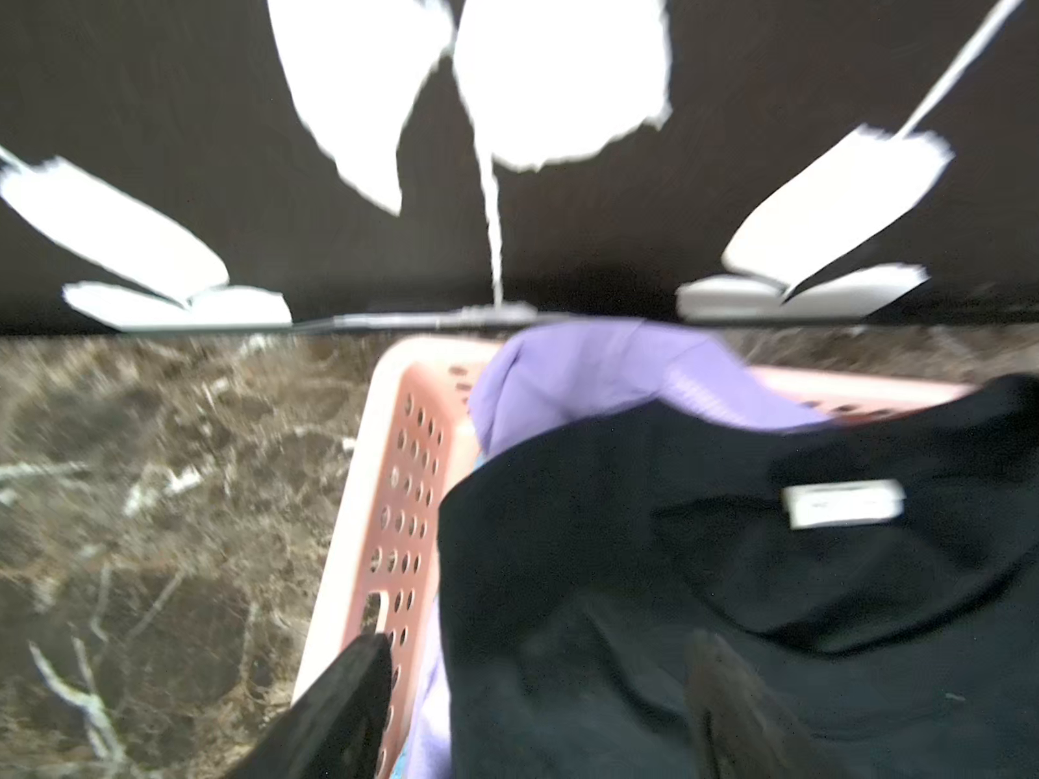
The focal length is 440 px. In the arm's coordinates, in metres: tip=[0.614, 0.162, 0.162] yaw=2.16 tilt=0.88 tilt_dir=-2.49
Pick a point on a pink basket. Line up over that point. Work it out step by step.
Pink basket: at (414, 456)
Where the gripper would land: (553, 624)
Gap right in the image ≈ -0.058 m
Gap up in the image ≈ 0.063 m
Image right, in the arm's axes = (cos(yaw), sin(yaw)) = (cos(2.16), sin(2.16)) = (-0.556, 0.831)
Image up, in the arm's axes = (-sin(yaw), cos(yaw)) = (-0.831, -0.556)
Move = gap right × image right + gap up × image up = -0.058 × (-0.556, 0.831) + 0.063 × (-0.831, -0.556) = (-0.020, -0.083) m
Goal = tip + move = (0.614, 0.162) + (-0.020, -0.083) = (0.594, 0.079) m
Length of the move = √((-0.020)² + (-0.083)²) = 0.085 m
Lined up to begin with (within 0.02 m)? 0.085 ≥ 0.02, so no
